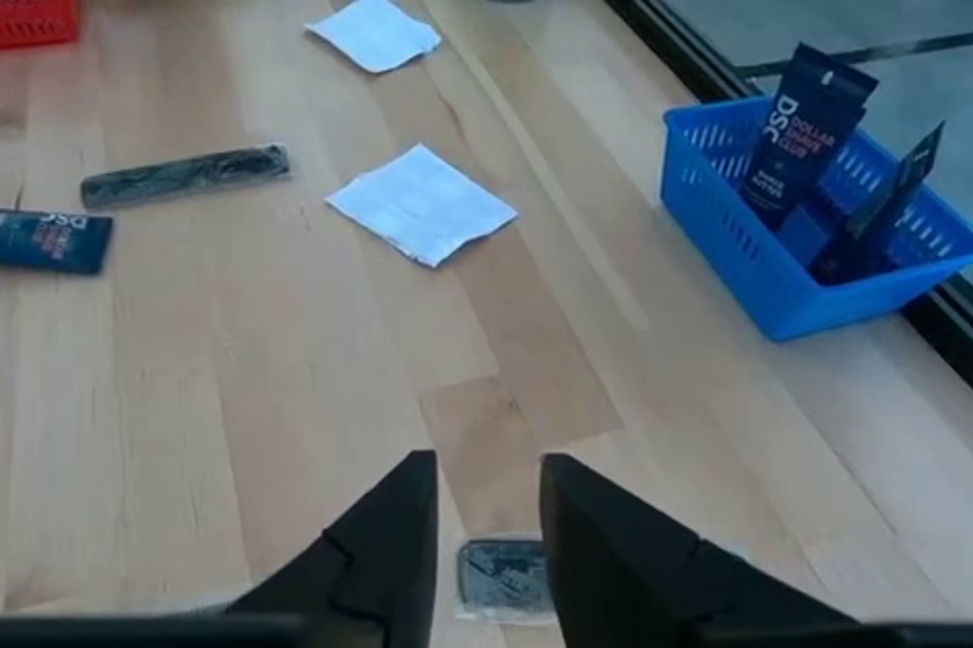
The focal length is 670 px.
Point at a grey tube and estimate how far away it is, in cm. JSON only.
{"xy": [496, 578], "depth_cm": 28.0}
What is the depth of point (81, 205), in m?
0.40
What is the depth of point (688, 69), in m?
0.52
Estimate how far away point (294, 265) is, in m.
0.38
